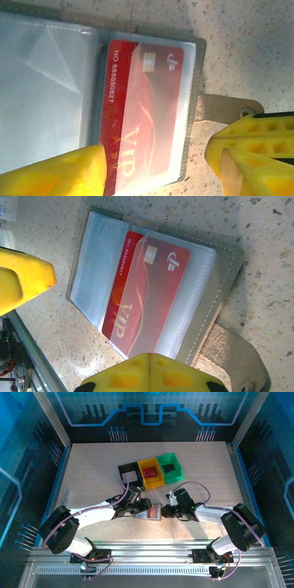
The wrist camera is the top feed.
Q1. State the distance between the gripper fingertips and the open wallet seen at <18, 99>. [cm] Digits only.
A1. 7.1

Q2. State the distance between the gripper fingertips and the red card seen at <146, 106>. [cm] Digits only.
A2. 6.3

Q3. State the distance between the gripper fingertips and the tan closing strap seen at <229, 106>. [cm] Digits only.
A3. 11.1

